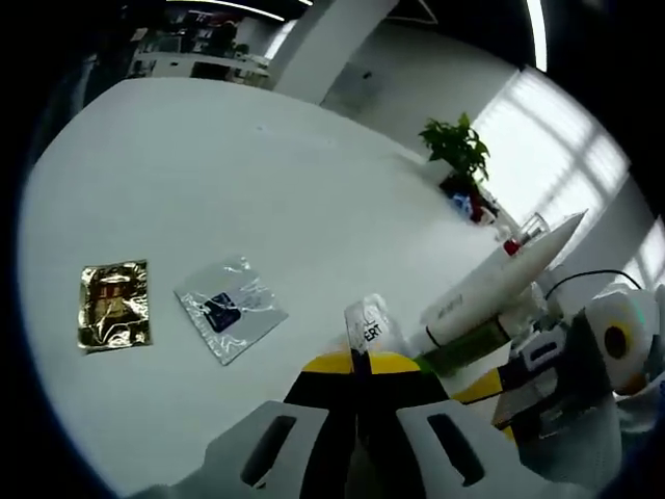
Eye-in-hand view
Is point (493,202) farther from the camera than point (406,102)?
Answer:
no
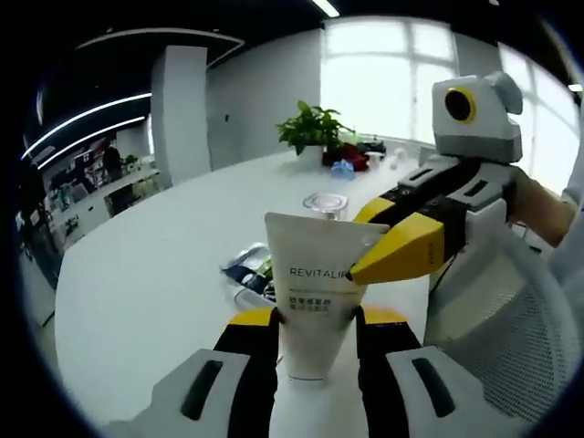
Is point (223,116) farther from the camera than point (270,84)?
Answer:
yes
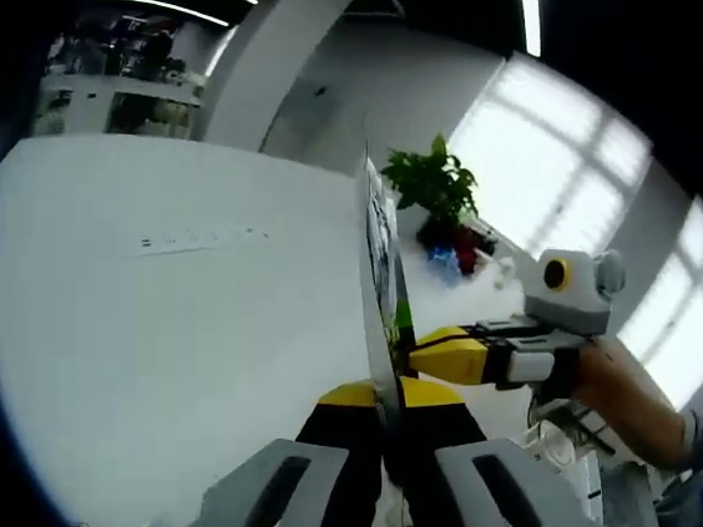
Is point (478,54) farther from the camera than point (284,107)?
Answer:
no
